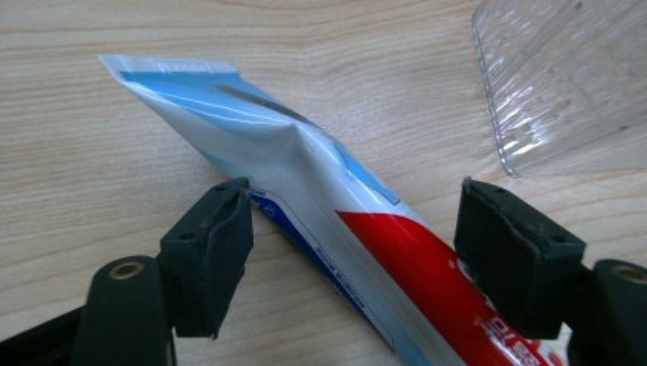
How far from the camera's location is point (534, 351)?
0.227 feet

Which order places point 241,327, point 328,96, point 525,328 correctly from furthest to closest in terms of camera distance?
point 328,96 > point 241,327 > point 525,328

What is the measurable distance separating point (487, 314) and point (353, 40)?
0.117 m

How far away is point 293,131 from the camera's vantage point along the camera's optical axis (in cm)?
8.6

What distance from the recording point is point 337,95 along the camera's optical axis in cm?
13.7

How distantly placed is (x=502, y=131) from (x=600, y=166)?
40mm

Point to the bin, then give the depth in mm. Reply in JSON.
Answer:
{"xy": [563, 84], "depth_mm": 104}

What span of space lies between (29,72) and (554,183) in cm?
21.7

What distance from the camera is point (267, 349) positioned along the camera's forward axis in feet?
0.375

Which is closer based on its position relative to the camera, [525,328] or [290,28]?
[525,328]

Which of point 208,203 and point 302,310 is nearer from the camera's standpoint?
point 208,203

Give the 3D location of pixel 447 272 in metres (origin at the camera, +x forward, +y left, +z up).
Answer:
(0.084, -0.032, -0.023)

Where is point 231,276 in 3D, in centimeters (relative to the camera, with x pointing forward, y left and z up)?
(8.0, 2.2, -2.3)

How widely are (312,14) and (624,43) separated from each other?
0.355 feet

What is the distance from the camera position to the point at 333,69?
139mm

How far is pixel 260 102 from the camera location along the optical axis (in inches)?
3.54

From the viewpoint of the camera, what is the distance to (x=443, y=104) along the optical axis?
0.458ft

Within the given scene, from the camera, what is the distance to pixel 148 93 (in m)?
0.079

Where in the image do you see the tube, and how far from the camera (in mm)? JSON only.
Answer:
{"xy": [336, 206], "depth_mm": 89}
